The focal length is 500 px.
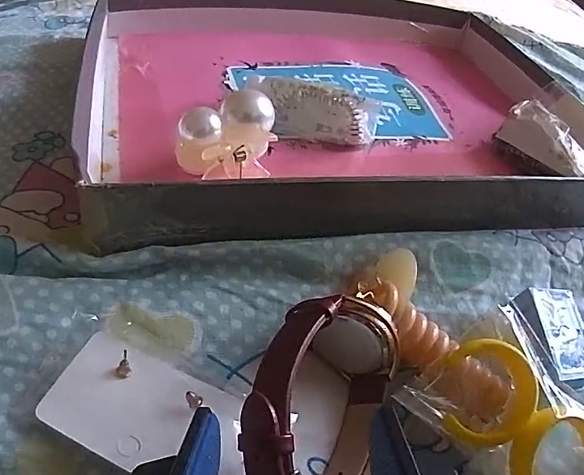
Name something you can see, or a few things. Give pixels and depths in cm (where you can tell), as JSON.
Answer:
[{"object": "maroon-strap watch", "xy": [311, 391], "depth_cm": 16.7}, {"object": "dark tray", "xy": [355, 204], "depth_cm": 18.9}, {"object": "clear packet", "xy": [539, 144]}, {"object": "twisted orange hair tie", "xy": [427, 339]}, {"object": "white earring card", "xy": [120, 395], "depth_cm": 14.5}]

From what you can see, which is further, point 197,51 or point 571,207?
point 197,51

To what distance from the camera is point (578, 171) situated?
249 millimetres

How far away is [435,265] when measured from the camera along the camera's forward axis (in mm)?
205

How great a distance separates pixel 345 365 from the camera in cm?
17.3

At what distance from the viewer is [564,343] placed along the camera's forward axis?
0.572ft

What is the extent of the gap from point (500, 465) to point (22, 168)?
24.3 cm

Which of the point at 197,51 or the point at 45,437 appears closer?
the point at 45,437

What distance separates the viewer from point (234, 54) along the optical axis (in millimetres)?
321

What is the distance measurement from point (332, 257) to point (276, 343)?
5.6 centimetres

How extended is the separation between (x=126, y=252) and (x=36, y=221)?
0.06m

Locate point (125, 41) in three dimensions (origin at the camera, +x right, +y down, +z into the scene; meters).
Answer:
(-0.114, -0.140, 0.317)

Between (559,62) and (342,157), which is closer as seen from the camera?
(342,157)

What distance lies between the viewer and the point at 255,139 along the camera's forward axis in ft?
0.70

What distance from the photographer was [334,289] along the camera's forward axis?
193 mm

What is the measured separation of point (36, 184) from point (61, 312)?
85mm

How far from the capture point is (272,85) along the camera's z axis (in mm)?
252

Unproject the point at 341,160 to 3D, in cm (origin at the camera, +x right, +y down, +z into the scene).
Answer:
(2.5, -3.9, 25.1)
